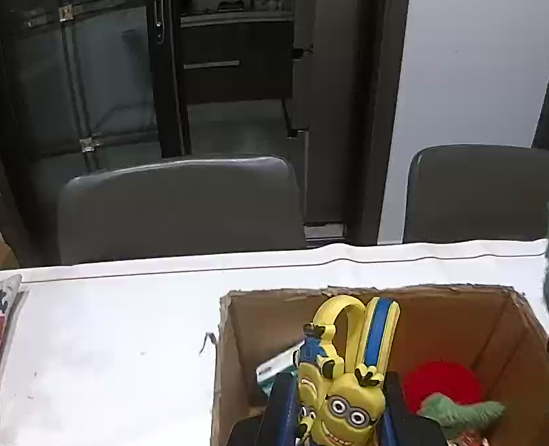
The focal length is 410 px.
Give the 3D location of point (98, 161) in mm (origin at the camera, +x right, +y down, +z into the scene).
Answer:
(-691, -252, 1501)

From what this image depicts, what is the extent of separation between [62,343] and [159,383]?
15.5 centimetres

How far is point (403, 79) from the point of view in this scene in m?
1.249

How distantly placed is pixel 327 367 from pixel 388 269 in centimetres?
46.4

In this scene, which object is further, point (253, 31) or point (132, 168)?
point (253, 31)

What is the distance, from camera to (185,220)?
0.585 metres

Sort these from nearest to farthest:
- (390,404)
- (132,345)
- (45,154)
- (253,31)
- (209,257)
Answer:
(390,404) → (132,345) → (209,257) → (45,154) → (253,31)

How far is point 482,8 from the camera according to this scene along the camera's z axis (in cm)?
109.1

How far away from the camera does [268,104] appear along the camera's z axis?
330.3 cm

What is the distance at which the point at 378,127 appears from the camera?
1346 mm

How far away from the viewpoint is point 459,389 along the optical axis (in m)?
0.310

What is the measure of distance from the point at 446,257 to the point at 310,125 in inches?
44.77

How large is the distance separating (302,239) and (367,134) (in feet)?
3.094

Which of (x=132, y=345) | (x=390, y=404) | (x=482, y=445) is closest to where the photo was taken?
(x=390, y=404)

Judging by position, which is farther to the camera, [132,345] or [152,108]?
[152,108]

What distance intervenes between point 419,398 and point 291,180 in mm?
346

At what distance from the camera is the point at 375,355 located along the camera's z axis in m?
0.100

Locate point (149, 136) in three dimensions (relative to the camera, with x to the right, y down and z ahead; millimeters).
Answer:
(-469, -327, 1468)

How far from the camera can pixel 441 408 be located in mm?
276

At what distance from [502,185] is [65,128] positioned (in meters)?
1.453

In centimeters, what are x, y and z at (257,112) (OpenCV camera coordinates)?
(-15.5, -88.8, 323.5)

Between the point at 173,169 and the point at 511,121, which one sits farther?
the point at 511,121

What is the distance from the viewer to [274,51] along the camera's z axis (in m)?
2.997
